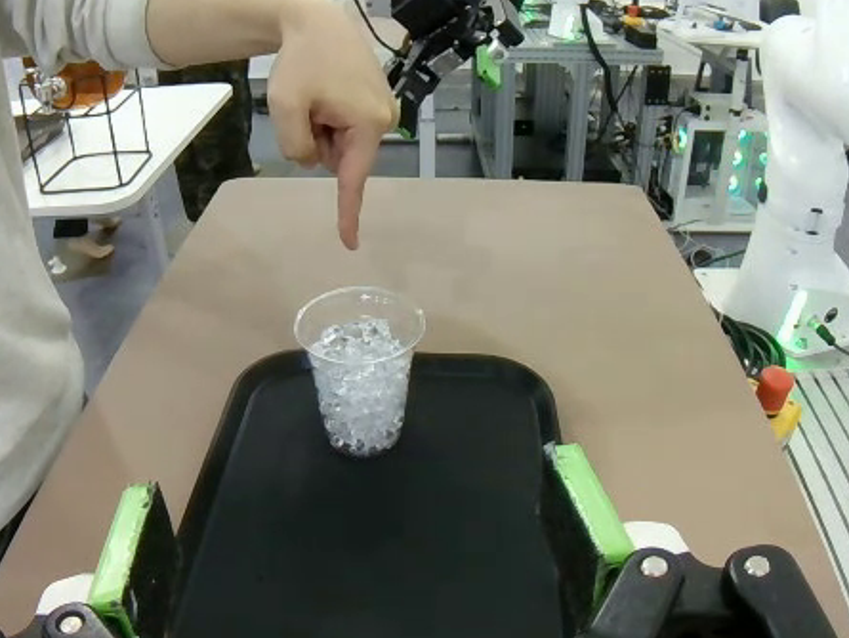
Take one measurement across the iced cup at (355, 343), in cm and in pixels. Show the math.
Real span ≈ 12.3 cm
Endpoints: (331, 444), (369, 286)
Span in pixels = √((369 - 331)² + (444 - 286)²) = 163 px
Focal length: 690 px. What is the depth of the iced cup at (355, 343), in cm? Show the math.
Depth = focal length · real span / span in pixels = 690 · 12.3 / 163 = 52.1 cm
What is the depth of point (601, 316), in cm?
66.5
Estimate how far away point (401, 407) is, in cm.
50.7
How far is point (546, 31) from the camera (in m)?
2.366
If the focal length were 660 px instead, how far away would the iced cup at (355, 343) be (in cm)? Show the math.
Depth = focal length · real span / span in pixels = 660 · 12.3 / 163 = 49.8 cm
